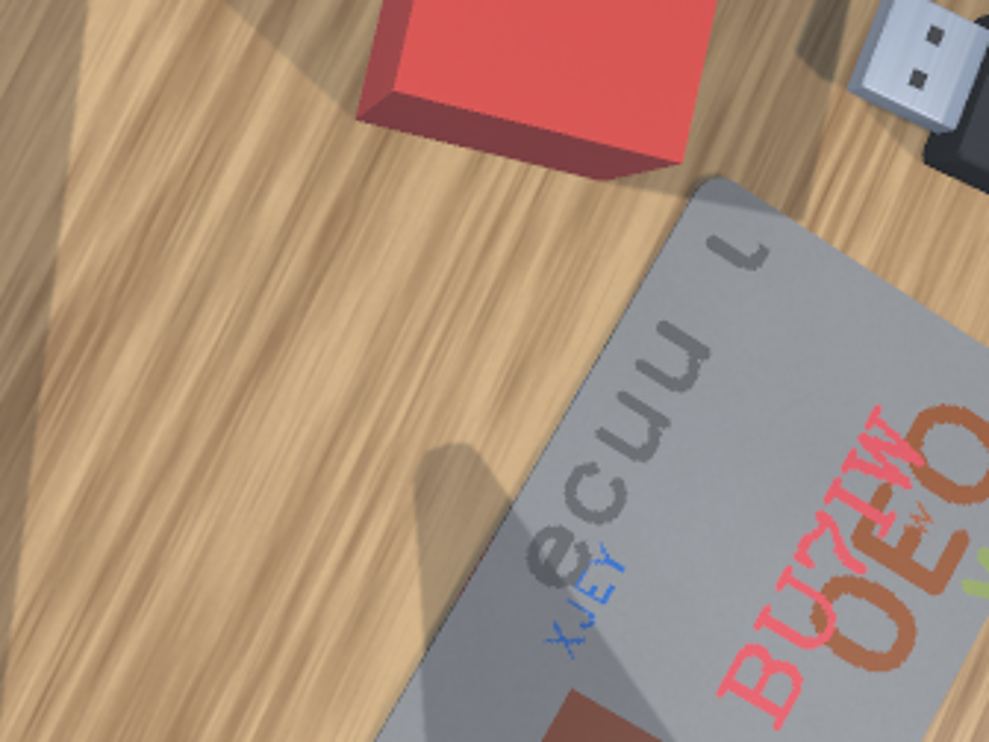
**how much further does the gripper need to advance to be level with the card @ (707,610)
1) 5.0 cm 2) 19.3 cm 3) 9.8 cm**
1) 5.0 cm

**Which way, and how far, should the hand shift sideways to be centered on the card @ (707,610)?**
1.0 cm to the right

